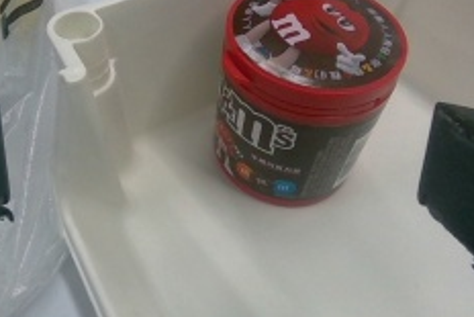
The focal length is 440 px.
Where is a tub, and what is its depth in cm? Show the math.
Location: (309, 88)
Opposite edges: (221, 84), (386, 102)
Apparent size = √((386 − 221)² + (102 − 84)²) = 166 px
Actual size ≈ 5.6 cm
Distance = focal length × actual size / apparent size = 440 × 5.6 / 166 = 14.8 cm
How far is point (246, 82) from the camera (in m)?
0.151
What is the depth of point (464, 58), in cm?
21.4
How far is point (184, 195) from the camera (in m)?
0.194
